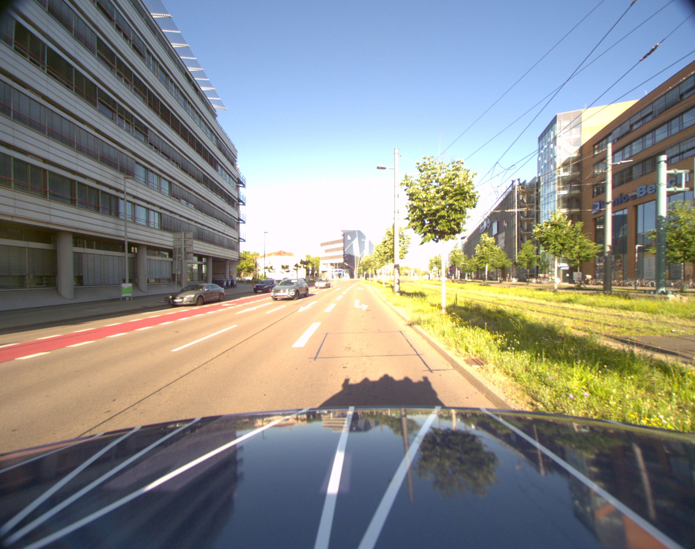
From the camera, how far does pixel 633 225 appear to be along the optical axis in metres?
32.5

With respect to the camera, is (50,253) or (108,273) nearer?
(50,253)

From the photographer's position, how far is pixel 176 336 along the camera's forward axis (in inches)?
316

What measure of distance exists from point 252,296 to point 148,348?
17.7 meters

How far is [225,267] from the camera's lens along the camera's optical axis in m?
44.5

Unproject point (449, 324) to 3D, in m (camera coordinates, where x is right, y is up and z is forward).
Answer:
(3.09, -1.49, 7.59)

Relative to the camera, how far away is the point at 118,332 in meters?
9.09

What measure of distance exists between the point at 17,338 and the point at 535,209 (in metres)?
73.0

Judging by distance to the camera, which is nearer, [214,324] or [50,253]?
[214,324]

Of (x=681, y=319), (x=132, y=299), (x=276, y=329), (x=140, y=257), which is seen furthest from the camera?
(x=140, y=257)

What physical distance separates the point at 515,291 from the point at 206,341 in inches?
960

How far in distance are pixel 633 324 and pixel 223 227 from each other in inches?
1539

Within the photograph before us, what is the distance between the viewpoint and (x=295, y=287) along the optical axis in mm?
17975

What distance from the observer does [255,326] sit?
9.20 m

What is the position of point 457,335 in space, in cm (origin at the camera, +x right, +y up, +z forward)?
(249, -138, 567)

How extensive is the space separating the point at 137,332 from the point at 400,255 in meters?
16.0

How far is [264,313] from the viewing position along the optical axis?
12647 millimetres

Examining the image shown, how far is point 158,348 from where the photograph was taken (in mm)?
6674

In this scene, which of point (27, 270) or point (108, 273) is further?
point (108, 273)

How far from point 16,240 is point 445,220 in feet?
67.7

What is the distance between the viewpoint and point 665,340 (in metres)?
6.49

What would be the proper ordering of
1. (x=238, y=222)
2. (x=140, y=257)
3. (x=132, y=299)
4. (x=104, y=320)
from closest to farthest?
(x=104, y=320), (x=132, y=299), (x=140, y=257), (x=238, y=222)

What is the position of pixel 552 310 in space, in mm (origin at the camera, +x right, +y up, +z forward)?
(10132, -1789, 12360)
